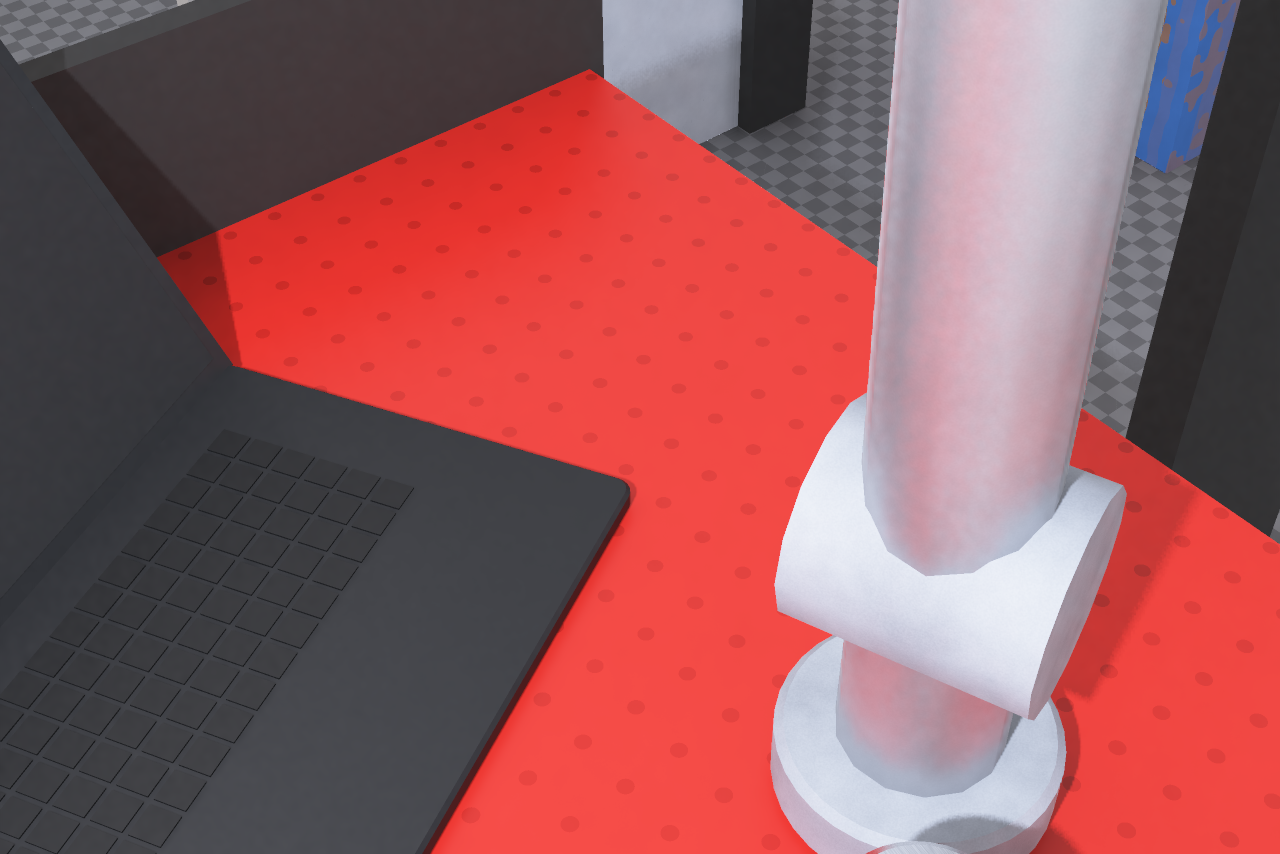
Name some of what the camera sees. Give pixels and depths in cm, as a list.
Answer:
- laptop [238, 563]: 83.9 cm

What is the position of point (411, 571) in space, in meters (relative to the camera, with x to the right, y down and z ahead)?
(-0.109, 0.069, 0.835)

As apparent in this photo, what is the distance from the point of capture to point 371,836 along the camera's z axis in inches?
28.69

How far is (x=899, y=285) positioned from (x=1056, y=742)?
0.278m

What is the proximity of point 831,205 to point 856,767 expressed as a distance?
1957 millimetres

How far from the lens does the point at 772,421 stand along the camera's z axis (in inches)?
36.48

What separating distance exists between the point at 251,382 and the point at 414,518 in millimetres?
139

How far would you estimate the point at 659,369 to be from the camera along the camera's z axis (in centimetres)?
95.7

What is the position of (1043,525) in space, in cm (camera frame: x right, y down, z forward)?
(14.2, 3.5, 61.3)

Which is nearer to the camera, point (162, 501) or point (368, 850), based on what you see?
point (368, 850)

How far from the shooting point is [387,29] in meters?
1.047

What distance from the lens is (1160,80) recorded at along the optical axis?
2.590 m

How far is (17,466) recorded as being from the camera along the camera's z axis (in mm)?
828

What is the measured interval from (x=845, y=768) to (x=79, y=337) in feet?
1.416

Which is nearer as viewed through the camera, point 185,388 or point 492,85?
point 185,388

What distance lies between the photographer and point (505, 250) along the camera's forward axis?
1033 mm

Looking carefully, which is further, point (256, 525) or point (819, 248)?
point (819, 248)

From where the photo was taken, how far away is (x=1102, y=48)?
456mm
